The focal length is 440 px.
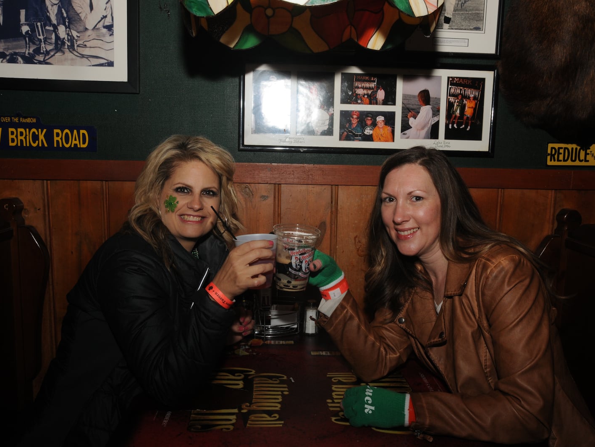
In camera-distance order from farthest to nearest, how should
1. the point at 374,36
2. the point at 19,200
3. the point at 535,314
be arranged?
the point at 19,200, the point at 374,36, the point at 535,314

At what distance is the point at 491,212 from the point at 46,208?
7.90ft

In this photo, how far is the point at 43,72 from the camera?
2.22m

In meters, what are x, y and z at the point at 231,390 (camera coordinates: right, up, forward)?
(-0.22, -0.56, 1.49)

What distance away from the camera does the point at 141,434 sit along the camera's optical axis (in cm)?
122

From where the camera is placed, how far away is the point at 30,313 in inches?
89.8

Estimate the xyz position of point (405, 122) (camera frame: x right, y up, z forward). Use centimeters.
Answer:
(59, 54, 239)

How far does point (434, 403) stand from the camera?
135 cm

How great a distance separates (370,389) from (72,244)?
1.77 meters

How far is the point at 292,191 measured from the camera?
7.89 ft

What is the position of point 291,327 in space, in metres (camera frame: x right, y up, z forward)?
(-0.03, -0.48, 2.03)

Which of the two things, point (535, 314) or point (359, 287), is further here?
point (359, 287)

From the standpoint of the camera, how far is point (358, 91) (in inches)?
92.6

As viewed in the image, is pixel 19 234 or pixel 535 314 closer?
pixel 535 314

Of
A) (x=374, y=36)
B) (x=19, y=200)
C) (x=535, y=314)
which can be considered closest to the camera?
(x=535, y=314)

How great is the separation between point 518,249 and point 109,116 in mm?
2031

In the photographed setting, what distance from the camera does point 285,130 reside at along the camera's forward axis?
2.36m

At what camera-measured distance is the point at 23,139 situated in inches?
89.0

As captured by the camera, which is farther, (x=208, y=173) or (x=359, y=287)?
(x=359, y=287)

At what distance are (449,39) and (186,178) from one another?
158 cm

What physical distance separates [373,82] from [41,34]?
1.71 metres

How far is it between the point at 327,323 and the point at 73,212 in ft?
4.89

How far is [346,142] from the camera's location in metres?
2.38
